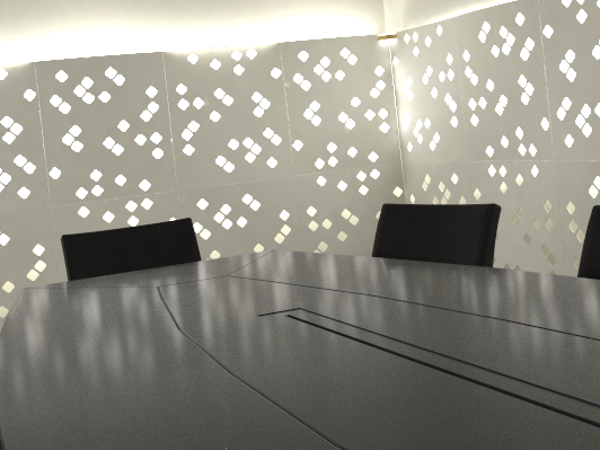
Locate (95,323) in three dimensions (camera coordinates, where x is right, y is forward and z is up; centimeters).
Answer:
(-42, 203, -20)

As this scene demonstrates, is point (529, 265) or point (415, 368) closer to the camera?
point (415, 368)

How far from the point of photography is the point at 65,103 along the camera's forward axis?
4.53m

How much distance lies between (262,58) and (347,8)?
2.01 ft

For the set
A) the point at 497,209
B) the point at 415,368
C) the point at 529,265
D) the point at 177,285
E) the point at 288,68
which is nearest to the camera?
the point at 415,368

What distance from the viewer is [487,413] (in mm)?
1215

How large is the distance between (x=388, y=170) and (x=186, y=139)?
1044mm

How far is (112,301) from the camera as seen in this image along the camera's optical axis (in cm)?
228

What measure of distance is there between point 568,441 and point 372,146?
3999 millimetres

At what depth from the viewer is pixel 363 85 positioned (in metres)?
4.99

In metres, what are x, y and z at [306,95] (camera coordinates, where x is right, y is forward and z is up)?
(0.03, 4.87, 0.63)

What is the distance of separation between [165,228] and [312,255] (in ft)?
1.94

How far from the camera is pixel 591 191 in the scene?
396 cm

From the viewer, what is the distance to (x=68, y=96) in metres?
4.39

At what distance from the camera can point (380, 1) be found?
5.17 metres

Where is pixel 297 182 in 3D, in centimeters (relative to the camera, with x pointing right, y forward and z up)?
(-2, 488, 21)

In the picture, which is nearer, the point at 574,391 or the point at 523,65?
the point at 574,391

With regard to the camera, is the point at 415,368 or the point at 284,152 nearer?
the point at 415,368

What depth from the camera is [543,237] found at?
416 centimetres

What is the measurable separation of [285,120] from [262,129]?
0.43ft

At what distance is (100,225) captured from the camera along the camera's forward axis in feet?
14.8

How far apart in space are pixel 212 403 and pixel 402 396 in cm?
25

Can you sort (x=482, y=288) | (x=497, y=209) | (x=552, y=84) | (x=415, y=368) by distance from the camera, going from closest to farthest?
(x=415, y=368) < (x=482, y=288) < (x=497, y=209) < (x=552, y=84)
